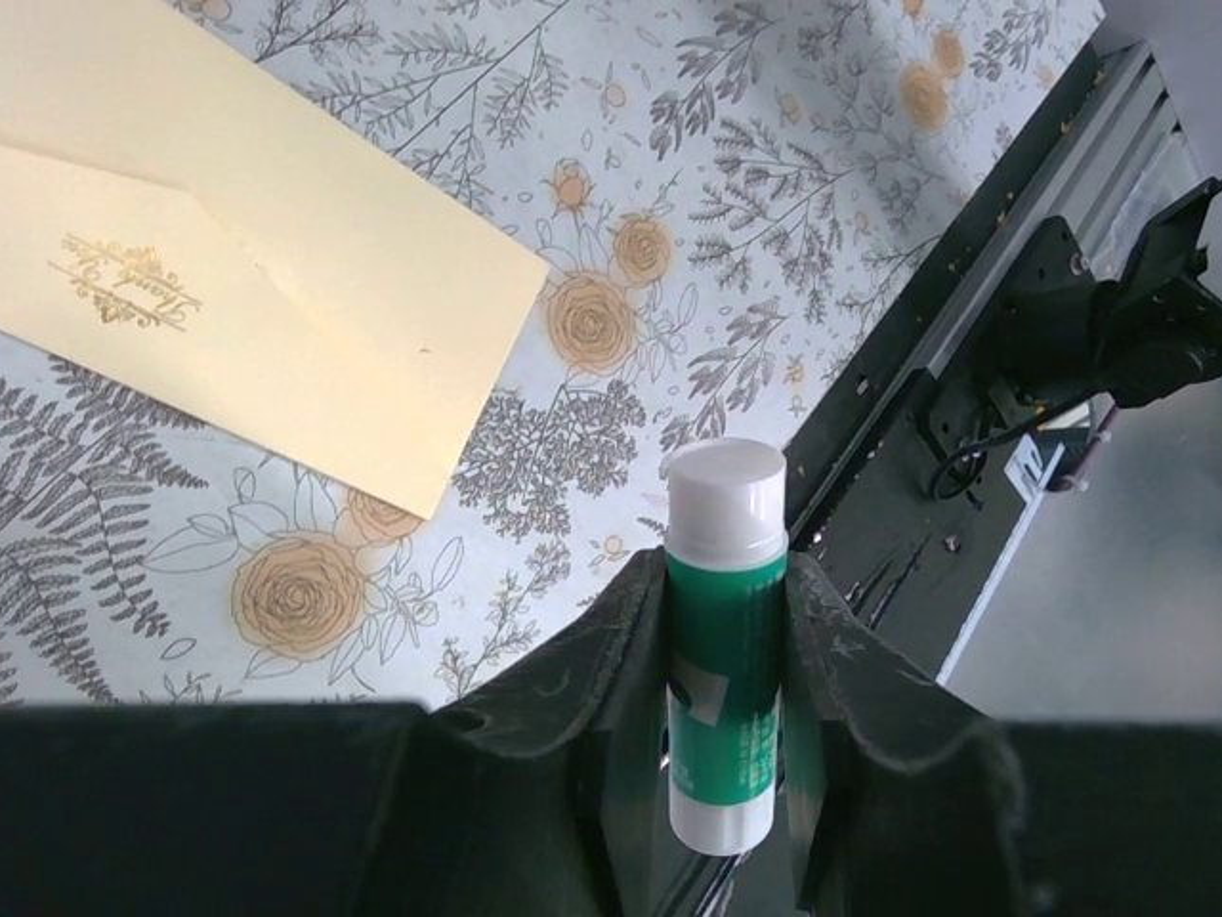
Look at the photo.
| camera proximity the envelope at pixel column 176, row 230 vs the white cap at pixel column 728, row 472 | the white cap |
| the white cap at pixel column 728, row 472 physical width | 1.7cm |
| the glue stick at pixel column 722, row 535 z-depth | 12.0cm |
| distance from the glue stick at pixel column 722, row 535 to the envelope at pixel column 176, row 230 | 22.7cm |
